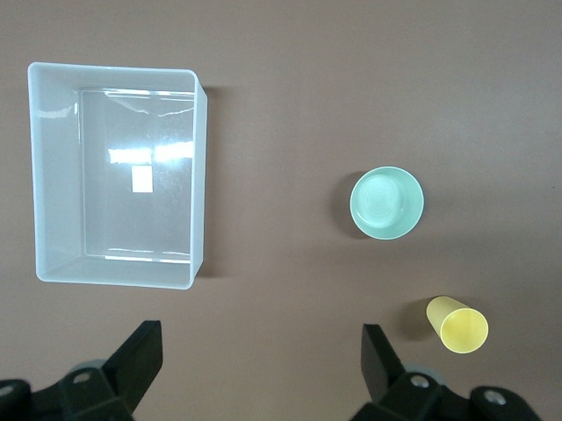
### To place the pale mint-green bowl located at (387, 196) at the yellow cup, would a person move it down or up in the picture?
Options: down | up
down

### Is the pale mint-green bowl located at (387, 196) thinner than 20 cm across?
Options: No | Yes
Yes

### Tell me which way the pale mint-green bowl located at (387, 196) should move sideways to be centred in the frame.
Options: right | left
left

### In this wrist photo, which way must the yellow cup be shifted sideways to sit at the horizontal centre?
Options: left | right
left

